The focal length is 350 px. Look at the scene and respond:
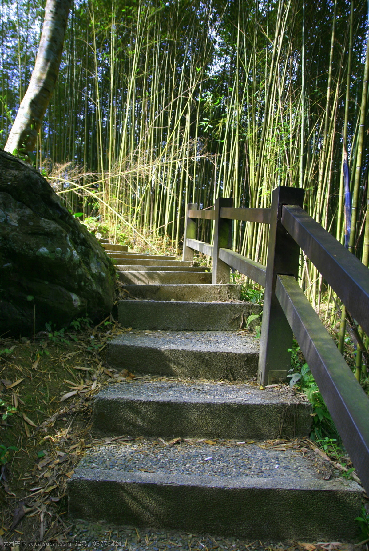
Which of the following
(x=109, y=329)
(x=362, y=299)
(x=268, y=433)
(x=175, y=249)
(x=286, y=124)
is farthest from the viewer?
(x=175, y=249)

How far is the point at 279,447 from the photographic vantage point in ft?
4.93

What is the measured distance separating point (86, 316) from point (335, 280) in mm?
1508

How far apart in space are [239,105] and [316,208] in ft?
6.81

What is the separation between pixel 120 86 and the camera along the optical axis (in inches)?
254

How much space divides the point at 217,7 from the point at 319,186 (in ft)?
12.3

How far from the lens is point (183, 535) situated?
4.03 feet

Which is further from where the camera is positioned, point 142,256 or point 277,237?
point 142,256

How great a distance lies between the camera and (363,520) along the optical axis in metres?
1.23

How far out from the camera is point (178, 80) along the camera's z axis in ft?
19.0

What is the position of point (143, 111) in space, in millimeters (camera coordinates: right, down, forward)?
(-639, -2564, 5531)

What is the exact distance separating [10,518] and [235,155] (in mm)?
3981

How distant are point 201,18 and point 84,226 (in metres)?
4.60

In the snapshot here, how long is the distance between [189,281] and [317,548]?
81.6 inches

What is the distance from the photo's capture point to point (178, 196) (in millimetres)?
6039

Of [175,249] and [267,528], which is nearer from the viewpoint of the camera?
[267,528]

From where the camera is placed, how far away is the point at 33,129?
2.89 m

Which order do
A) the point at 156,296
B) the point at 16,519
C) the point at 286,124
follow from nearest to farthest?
the point at 16,519 < the point at 156,296 < the point at 286,124

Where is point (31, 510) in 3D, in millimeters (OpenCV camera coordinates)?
(-524, 805, 1207)

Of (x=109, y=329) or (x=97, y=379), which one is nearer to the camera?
(x=97, y=379)

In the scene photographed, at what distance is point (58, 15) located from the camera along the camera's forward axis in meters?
3.01

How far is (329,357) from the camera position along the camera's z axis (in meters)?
1.03

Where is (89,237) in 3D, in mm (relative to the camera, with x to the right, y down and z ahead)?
(-608, -242, 2254)
